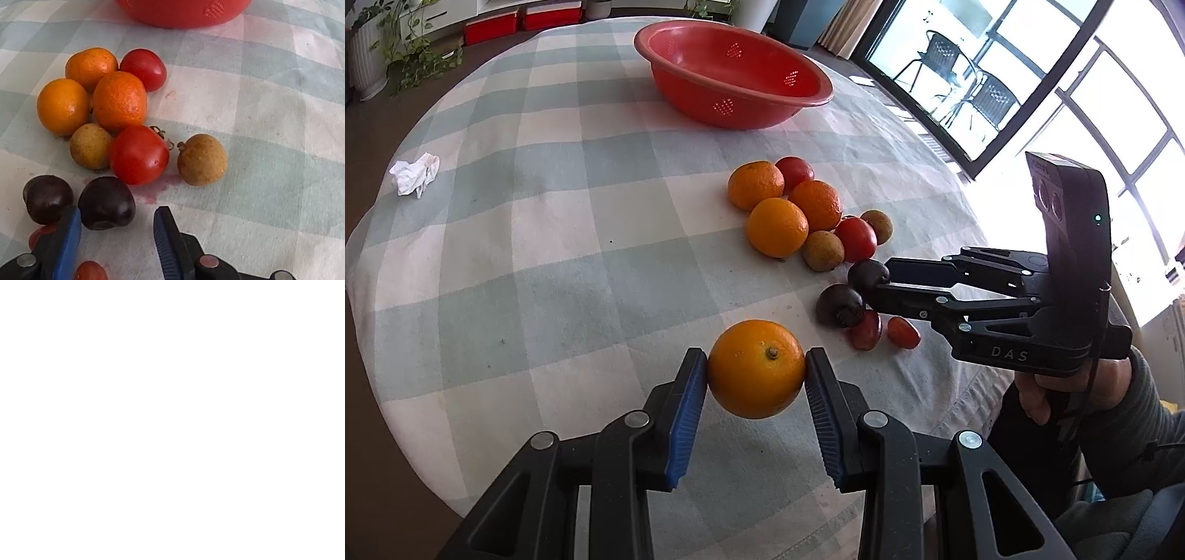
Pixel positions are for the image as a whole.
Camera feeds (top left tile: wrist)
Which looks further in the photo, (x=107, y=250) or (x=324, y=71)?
(x=324, y=71)

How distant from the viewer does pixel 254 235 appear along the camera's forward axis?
0.13 metres

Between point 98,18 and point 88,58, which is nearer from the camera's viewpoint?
point 88,58

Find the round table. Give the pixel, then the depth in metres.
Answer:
[323, 131], 0.166 metres

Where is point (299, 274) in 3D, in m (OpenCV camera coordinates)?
(0.075, 0.071, 0.116)

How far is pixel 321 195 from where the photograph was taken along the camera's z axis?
141 mm

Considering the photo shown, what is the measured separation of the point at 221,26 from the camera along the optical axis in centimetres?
23.1

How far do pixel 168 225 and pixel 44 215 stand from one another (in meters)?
0.07

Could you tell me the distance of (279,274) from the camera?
7.4 cm

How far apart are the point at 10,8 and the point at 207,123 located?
32.4 cm

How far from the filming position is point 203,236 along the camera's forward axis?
0.424ft

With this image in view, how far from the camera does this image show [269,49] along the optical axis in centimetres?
21.3

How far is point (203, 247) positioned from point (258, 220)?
0.04m

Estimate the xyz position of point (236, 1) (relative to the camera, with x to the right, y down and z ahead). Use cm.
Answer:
(5.8, -11.2, 18.4)

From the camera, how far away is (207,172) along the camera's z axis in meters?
0.13

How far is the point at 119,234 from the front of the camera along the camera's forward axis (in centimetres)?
12.9

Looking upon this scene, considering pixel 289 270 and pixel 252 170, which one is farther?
pixel 252 170

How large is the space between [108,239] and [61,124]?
0.07m
